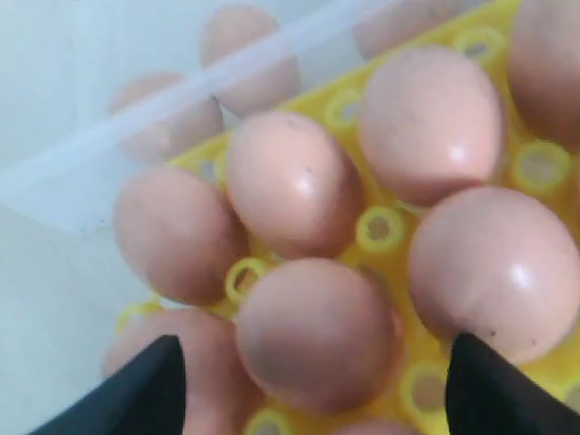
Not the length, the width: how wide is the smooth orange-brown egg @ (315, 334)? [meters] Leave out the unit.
0.042
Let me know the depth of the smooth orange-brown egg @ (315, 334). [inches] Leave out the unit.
5.0
